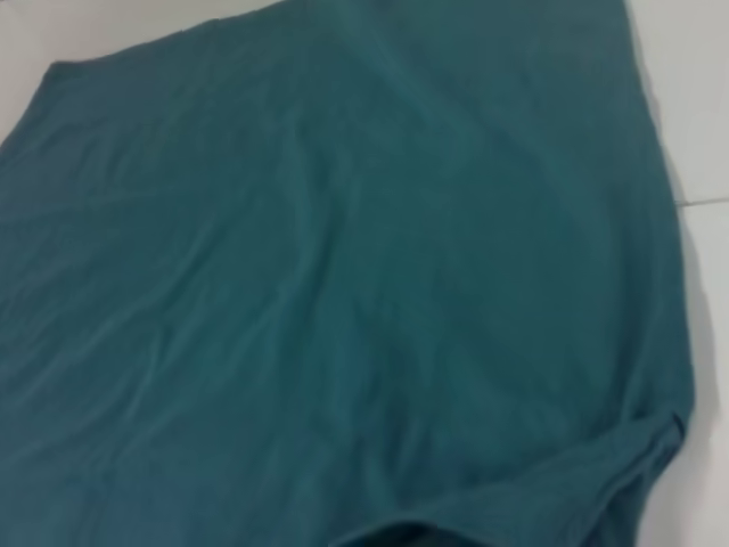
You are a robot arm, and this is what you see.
Prompt: If I'm looking through this camera, how far away is point x=564, y=480 in centimetres?
Response: 23.2 centimetres

Prompt: Distance to point x=299, y=68 exceeds distance to point x=426, y=367 by how much in centimetres?
Response: 23.5 centimetres

Prompt: Which is closer to the camera if you compare point x=90, y=369 and point x=533, y=271?
Response: point x=533, y=271

Prompt: What depth would a depth sensor at the camera report for point x=357, y=443 in centimetres?
Response: 27.3 centimetres

Prompt: distance from camera to point x=177, y=491 in centimetres?
Response: 28.7 centimetres

